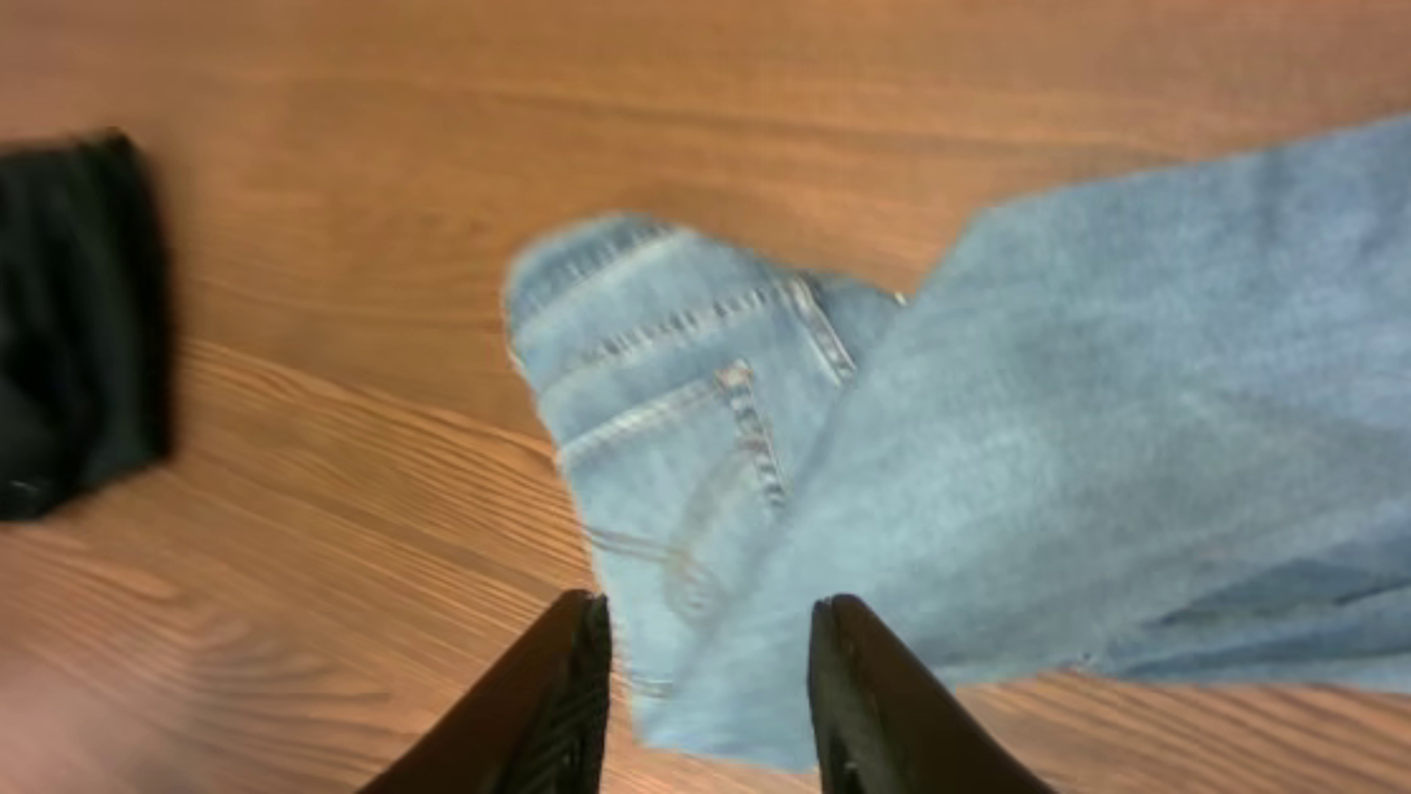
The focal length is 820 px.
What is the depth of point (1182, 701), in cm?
34.6
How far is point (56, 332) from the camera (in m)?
0.546
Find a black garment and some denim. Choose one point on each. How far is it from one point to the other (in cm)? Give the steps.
Black garment: at (36, 261), depth ≈ 55.4 cm
Denim: at (1144, 461), depth ≈ 34.9 cm
Offset across the image ≈ 65.3 cm
Depth offset = 55.4 - 34.9 = 20.5 cm
Distance = sqrt(offset across the image^2 + depth offset^2) = sqrt(65.3^2 + 20.5^2) = 68.4 cm
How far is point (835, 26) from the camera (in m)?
0.468
